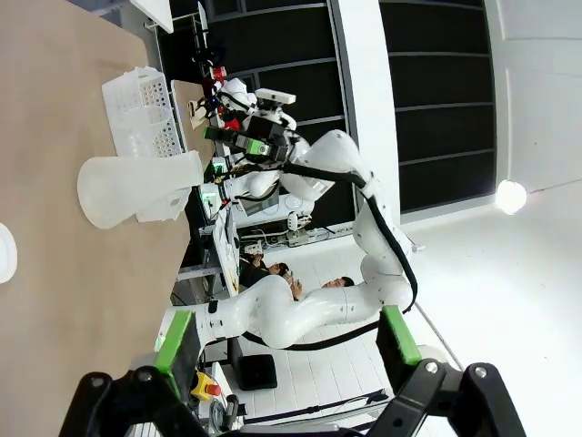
What's the range from the camera to pixel (518, 354)? -> Roughly 9 ft.
What's the range from the camera to pixel (190, 99)? -> Roughly 6 ft.
Find the difference in distance from the camera, pixel (306, 30) versus the empty translucent conical flask @ (137, 187). -> Roughly 12 ft.
Depth of pixel (505, 16) from the viewer? -> Roughly 13 ft.
